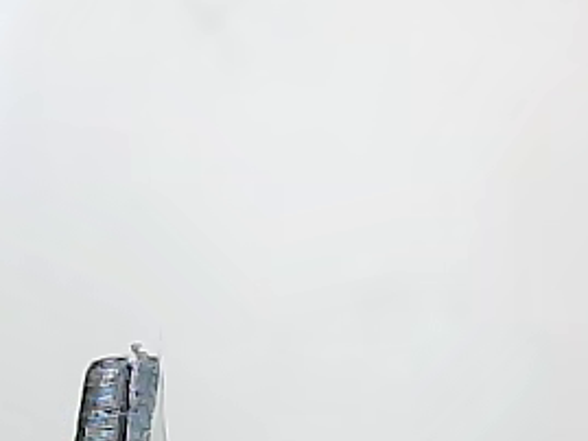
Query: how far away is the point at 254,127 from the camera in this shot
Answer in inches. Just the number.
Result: 12.7
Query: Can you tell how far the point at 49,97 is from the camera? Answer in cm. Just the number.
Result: 31.8
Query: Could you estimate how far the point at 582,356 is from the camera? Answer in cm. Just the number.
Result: 31.4
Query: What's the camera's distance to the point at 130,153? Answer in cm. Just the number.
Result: 31.7
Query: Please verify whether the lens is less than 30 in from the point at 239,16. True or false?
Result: true
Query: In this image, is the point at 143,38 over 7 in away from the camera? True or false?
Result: true
